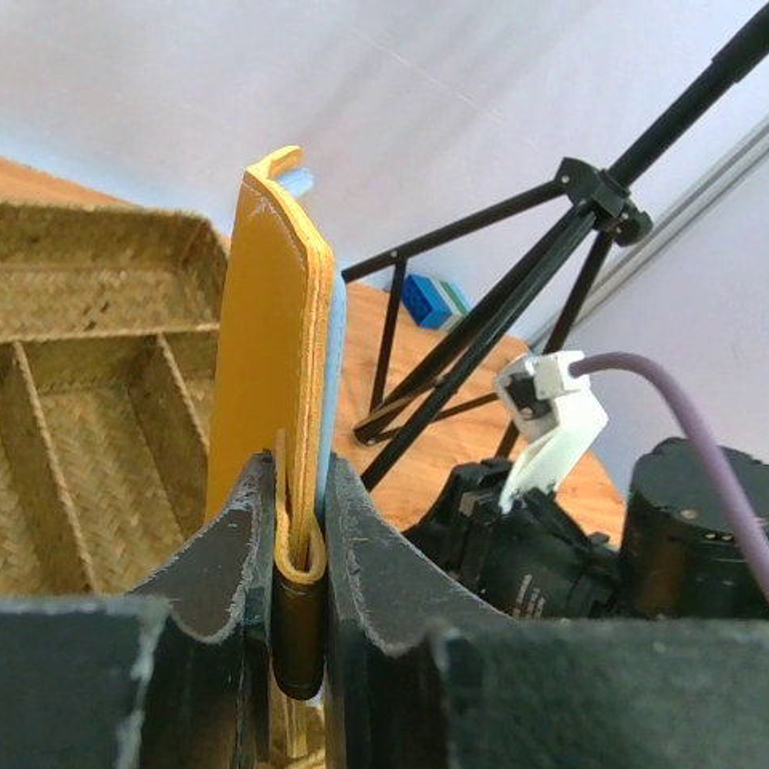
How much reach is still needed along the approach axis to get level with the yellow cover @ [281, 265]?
0.9 in
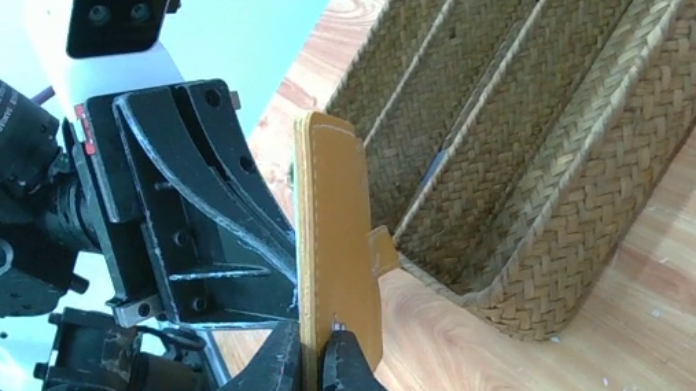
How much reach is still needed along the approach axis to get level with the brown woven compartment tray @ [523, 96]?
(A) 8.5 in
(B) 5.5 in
A
